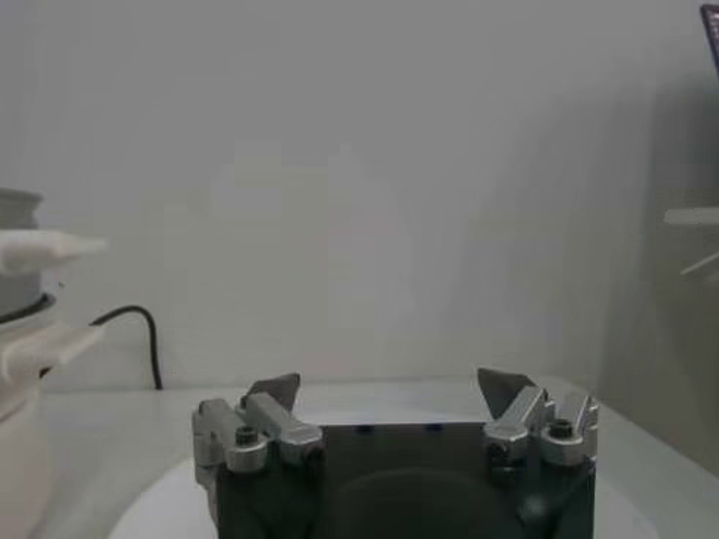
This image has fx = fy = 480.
How much distance separates the camera from point <239, 176>?
Answer: 0.564 m
Point <688, 454> — depth?
Answer: 0.658 m
i need the depth for point <388, 189>
Answer: 0.580 m
Report the depth value at point <166, 217>.
Answer: 0.564 m
I want to know how far point <355, 299> is from the camera.
Answer: 0.593 m
